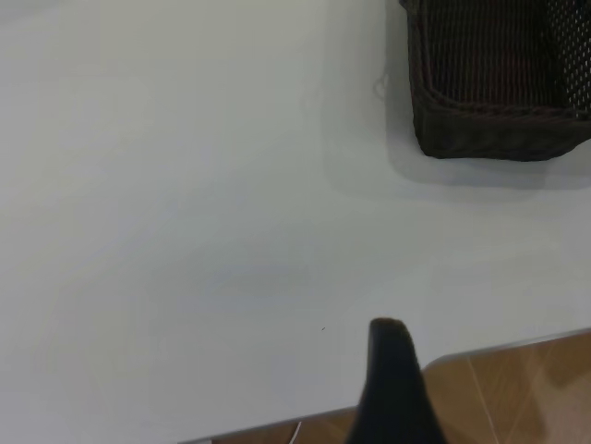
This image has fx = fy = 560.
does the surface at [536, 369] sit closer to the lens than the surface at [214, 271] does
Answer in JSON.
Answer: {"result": false}
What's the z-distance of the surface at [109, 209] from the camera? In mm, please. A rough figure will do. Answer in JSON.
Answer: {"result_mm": 538}
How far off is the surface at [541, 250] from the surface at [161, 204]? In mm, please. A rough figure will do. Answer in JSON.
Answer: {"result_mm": 353}
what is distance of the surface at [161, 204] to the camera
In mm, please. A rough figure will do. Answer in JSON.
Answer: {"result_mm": 540}
